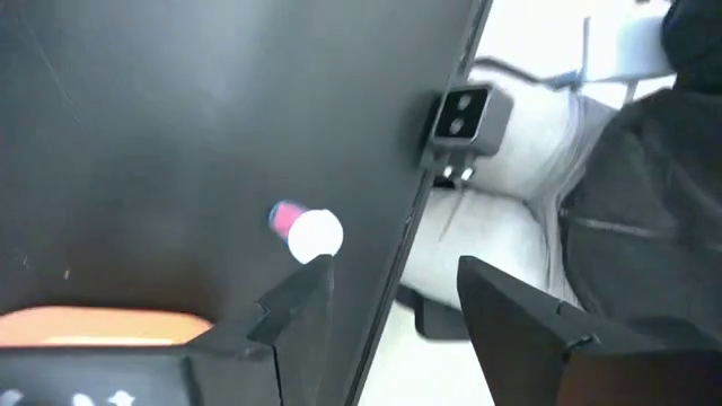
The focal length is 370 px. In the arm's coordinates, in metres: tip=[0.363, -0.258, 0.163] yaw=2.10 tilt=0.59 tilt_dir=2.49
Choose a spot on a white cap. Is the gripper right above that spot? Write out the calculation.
White cap: at (305, 235)
Where the gripper would land: (285, 221)
Gap right in the image ≈ 0.007 m
Gap up in the image ≈ -0.008 m
Image right, in the arm's axes = (cos(yaw), sin(yaw)) = (cos(2.10), sin(2.10)) = (-0.505, 0.863)
Image up, in the arm's axes = (-sin(yaw), cos(yaw)) = (-0.863, -0.505)
Move = gap right * image right + gap up * image up = 0.007 * (-0.505, 0.863) + (-0.008) * (-0.863, -0.505) = (0.003, 0.010) m
Goal = tip + move = (0.363, -0.258) + (0.003, 0.010) = (0.366, -0.248) m
Length of the move = sqrt(0.003^2 + 0.010^2) = 0.010 m
Lined up (within 0.02 m)? 0.010 < 0.02, so yes
